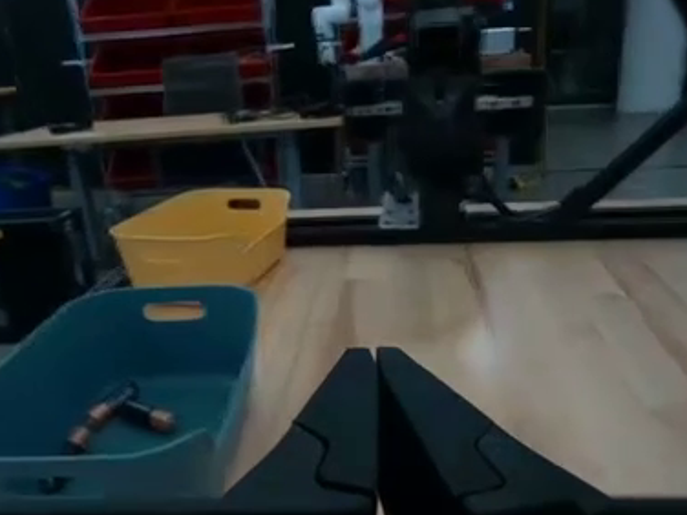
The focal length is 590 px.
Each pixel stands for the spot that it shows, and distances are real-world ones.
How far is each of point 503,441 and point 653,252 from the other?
686mm

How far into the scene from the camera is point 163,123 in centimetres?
321.1

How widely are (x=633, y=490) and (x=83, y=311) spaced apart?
377 millimetres

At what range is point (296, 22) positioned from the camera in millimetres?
3614

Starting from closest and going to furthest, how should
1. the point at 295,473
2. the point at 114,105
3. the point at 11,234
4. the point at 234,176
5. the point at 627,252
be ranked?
1. the point at 295,473
2. the point at 627,252
3. the point at 11,234
4. the point at 234,176
5. the point at 114,105

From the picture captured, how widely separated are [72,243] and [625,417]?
2366mm

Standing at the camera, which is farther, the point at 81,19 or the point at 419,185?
the point at 81,19

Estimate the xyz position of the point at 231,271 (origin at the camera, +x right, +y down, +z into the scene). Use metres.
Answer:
(-0.113, 0.014, 0.588)

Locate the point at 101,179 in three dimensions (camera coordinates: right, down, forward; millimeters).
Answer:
(-1483, -475, 3567)

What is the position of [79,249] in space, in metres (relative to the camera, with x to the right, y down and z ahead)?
(-1.116, -0.034, 2.450)

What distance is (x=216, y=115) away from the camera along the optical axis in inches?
128.85

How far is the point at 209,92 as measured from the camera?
3461 mm

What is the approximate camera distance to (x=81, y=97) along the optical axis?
12.583ft

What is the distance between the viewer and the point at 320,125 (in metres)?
2.790

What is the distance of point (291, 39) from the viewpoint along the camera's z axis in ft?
11.911

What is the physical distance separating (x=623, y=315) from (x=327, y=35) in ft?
7.989

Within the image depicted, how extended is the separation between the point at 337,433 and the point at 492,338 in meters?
0.457

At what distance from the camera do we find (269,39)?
11.649 feet

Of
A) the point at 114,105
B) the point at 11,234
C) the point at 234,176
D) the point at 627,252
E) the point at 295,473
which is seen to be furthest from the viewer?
the point at 114,105

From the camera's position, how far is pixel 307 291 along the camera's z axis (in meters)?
0.626

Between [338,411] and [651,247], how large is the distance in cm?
71.1

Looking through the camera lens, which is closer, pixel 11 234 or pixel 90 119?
pixel 11 234

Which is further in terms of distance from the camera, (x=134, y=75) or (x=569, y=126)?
(x=569, y=126)
